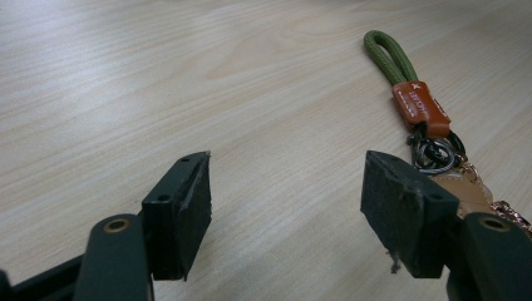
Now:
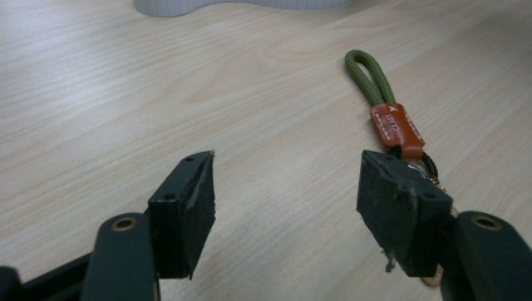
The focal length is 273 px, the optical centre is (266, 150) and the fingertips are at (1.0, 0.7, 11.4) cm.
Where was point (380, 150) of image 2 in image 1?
[403, 128]
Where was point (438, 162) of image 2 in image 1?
[465, 140]
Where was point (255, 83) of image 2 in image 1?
[272, 61]
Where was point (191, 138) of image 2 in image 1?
[208, 112]
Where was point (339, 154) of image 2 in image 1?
[360, 131]
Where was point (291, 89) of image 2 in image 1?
[310, 68]
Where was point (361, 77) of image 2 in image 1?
[382, 57]
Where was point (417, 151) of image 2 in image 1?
[442, 128]
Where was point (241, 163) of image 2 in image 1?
[260, 137]
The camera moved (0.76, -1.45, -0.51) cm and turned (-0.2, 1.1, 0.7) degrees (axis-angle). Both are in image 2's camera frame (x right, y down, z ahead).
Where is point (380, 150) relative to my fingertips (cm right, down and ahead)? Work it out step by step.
Same point in image 1: (403, 128)
Lens distortion: small
With the camera's turn undone = (403, 128) rotated by (0.2, -1.1, -0.7) degrees = (396, 126)
Shift in y = 126 - 150 = -24 px
Pixels from centre = 126 - 150 = -24 px
Depth = (focal length × move down - pixels from centre × move ahead) / shift = (273 × (-1.45) - (-24) × (-0.51)) / (-24) = (-395.85 - 12.24) / (-24) = -408.09 / (-24) = 17.0 cm
Right of the camera = (x - centre x) × depth / focal length = (380 - 266) × 17.0 / 273 = 7.1 cm
Down from the camera = (y - centre y) × depth / focal length = (150 - 150) × 17.0 / 273 = 0.0 cm
From the fingertips = (right, down, depth) - fingertips = (7.1, 0.0, 17.0) - (1.0, 0.7, 11.4) = (6.1, -0.7, 5.6) cm
Between the fingers? no
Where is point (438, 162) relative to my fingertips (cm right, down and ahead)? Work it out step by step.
Same point in image 1: (465, 140)
Lens distortion: small
With the camera's turn undone = (465, 140) rotated by (0.2, -1.1, -0.7) degrees = (457, 137)
Shift in y = 137 - 162 = -25 px
Pixels from centre = 137 - 150 = -13 px
Depth = (focal length × move down - pixels from centre × move ahead) / shift = (273 × (-1.45) - (-13) × (-0.51)) / (-25) = (-395.85 - 6.63) / (-25) = -402.48 / (-25) = 16.1 cm
Right of the camera ≈ 10.3 cm
Down from the camera ≈ 0.7 cm
From the fingertips = (right, down, depth) - fingertips = (10.3, 0.7, 16.1) - (1.0, 0.7, 11.4) = (9.3, 0.0, 4.7) cm
Between the fingers? no
